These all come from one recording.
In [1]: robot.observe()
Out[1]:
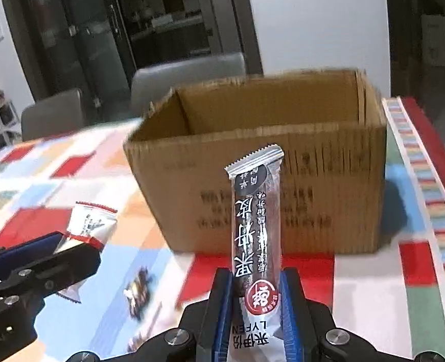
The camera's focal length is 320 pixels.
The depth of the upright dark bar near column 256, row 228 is 122 millimeters.
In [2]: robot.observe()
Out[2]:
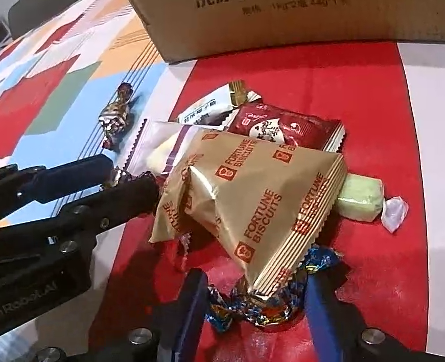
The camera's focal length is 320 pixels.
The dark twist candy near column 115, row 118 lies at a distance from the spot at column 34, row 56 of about 462 millimeters.
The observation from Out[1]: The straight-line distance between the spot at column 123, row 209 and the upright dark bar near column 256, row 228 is 391 millimeters.
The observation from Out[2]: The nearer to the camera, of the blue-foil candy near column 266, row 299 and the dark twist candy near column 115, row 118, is the blue-foil candy.
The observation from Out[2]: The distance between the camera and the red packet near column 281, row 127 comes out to 150 millimeters.
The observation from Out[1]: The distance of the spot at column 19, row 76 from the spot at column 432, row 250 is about 2374 millimeters.
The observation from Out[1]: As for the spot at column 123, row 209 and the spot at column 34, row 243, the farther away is the spot at column 123, row 209.
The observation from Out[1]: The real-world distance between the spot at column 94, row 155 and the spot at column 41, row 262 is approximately 599 millimeters.
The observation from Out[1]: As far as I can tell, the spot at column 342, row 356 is 65 millimeters from the camera.
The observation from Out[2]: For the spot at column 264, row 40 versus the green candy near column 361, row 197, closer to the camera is the green candy near column 361, row 197.
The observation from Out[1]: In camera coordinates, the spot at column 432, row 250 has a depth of 271 millimeters.
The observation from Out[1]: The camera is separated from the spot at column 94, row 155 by 688 millimeters.
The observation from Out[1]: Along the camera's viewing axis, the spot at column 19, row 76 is 1779 millimeters out.
